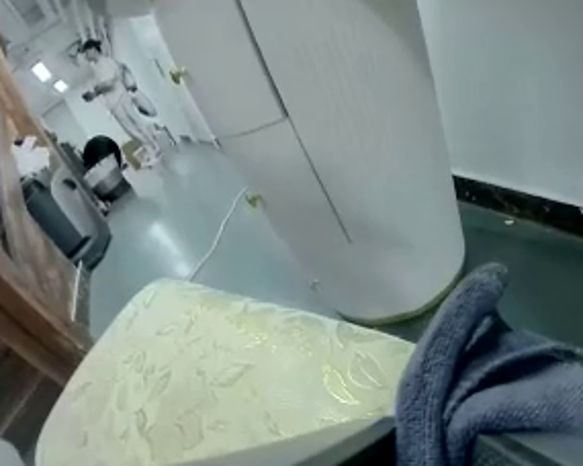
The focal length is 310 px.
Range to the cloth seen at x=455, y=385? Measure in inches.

about 3.2 in

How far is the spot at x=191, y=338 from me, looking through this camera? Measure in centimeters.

about 23.6 cm

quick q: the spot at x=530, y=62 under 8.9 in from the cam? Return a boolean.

false

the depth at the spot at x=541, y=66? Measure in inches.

about 16.7 in

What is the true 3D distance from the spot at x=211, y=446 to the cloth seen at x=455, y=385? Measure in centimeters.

about 13.9 cm

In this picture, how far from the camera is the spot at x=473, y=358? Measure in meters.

about 0.084 m

